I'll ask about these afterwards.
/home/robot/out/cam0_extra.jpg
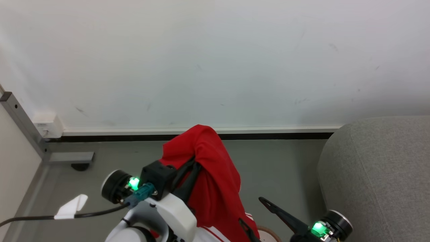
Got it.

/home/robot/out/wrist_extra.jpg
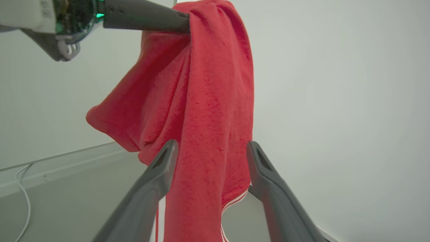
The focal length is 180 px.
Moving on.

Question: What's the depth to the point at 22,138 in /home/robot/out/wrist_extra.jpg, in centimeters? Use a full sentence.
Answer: The image puts the point at 22,138 in /home/robot/out/wrist_extra.jpg at a depth of 49.9 cm.

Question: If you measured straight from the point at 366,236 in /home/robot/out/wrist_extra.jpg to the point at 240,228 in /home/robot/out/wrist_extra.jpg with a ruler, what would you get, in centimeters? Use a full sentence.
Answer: The direct distance between the point at 366,236 in /home/robot/out/wrist_extra.jpg and the point at 240,228 in /home/robot/out/wrist_extra.jpg works out to 44.1 cm.

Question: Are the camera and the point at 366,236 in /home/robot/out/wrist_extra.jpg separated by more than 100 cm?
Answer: no

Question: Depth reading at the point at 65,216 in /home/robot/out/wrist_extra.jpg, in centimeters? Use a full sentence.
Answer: From the lens, the point at 65,216 in /home/robot/out/wrist_extra.jpg is about 48.0 cm away.

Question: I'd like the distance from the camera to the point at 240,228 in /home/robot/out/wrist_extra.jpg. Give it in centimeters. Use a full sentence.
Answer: The camera sees the point at 240,228 in /home/robot/out/wrist_extra.jpg at a depth of 64.4 cm.

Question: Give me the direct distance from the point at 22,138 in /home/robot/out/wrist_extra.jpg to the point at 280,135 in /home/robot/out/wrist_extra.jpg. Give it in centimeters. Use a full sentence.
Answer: distance from the point at 22,138 in /home/robot/out/wrist_extra.jpg to the point at 280,135 in /home/robot/out/wrist_extra.jpg is roughly 87.0 cm

